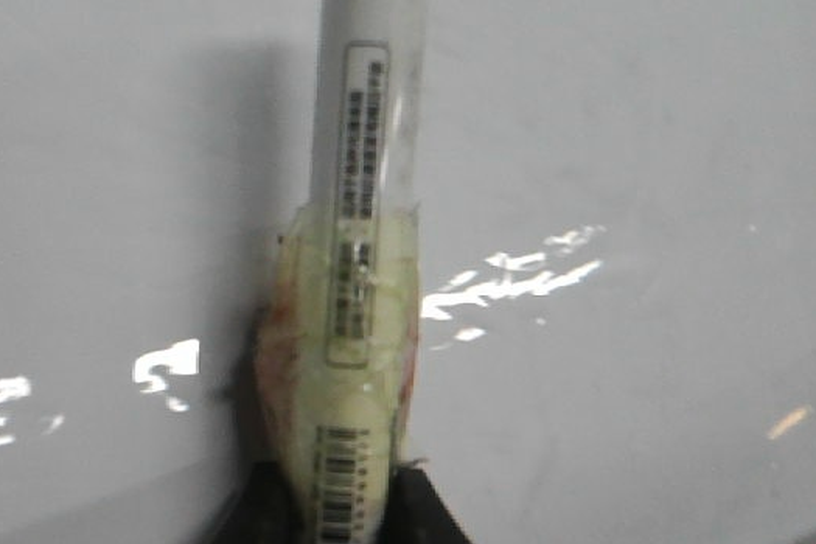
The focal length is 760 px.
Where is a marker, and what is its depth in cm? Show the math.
Location: (341, 328)
Endpoints: (263, 323), (415, 341)
Apparent span = sqrt((415 - 263)^2 + (341 - 323)^2) = 153 px
Real span ≈ 2.1 cm
Distance from the camera = focal length * real span / apparent span = 760 * 2.1 / 153 = 10.4 cm
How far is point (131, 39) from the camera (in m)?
0.123
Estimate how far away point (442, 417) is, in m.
0.149
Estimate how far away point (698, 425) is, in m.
0.182
